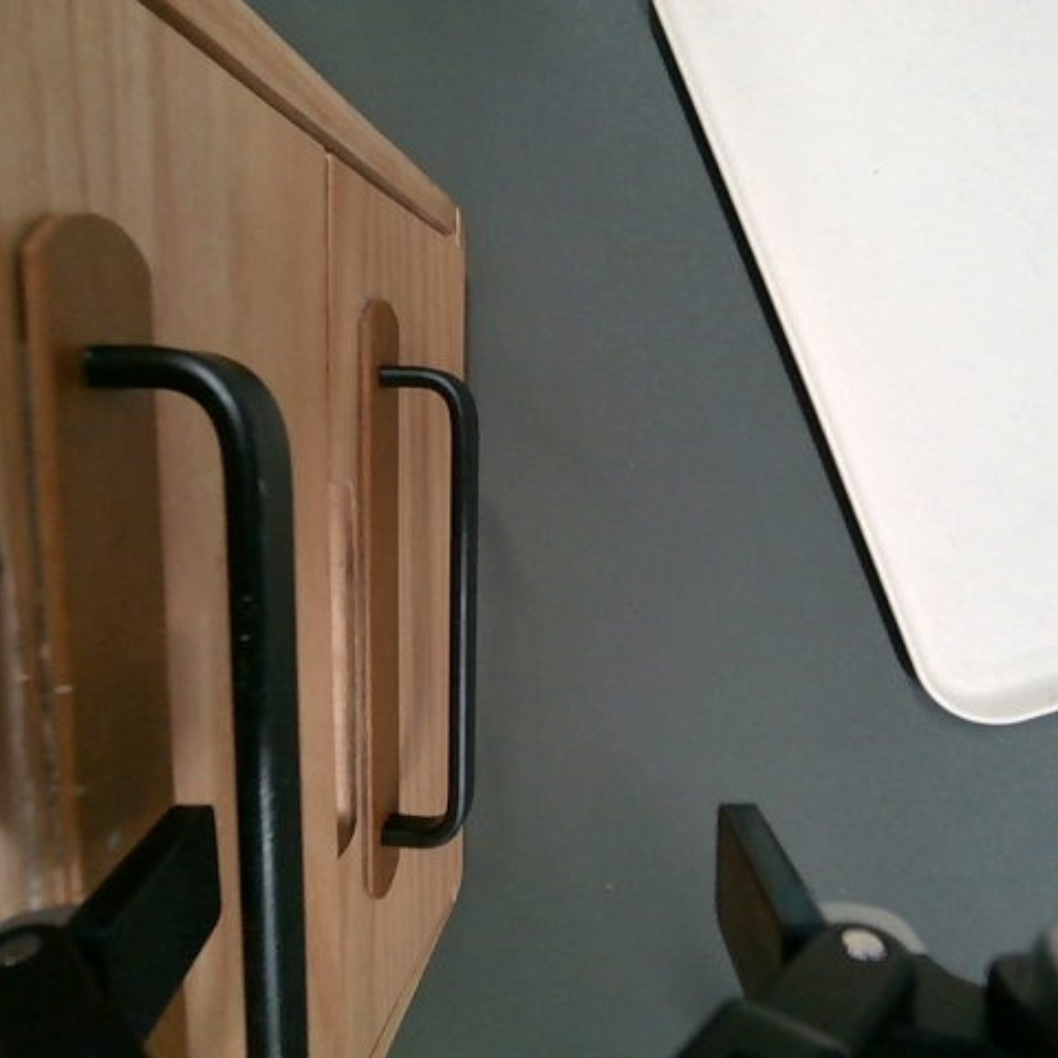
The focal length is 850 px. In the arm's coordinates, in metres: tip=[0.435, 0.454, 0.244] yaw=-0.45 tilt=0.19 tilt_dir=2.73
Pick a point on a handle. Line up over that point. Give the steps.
Handle: pixel (408, 832)
Where the gripper would land: (596, 565)
Error right in the image ≈ -0.054 m
Error up in the image ≈ -0.074 m
Image right, in the arm's axes = (cos(yaw), sin(yaw)) = (cos(-0.45), sin(-0.45)) = (0.900, -0.435)
Image up, in the arm's axes = (-sin(yaw), cos(yaw)) = (0.435, 0.900)
Move = error right × image right + error up × image up = -0.054 × (0.900, -0.435) + (-0.074) × (0.435, 0.900) = (-0.081, -0.043) m
Target = tip + move = (0.435, 0.454) + (-0.081, -0.043) = (0.354, 0.411) m
Distance to move = √((-0.081)² + (-0.043)²) = 0.092 m
Lined up before the move (within 0.02 m)? 0.092 ≥ 0.02, so no
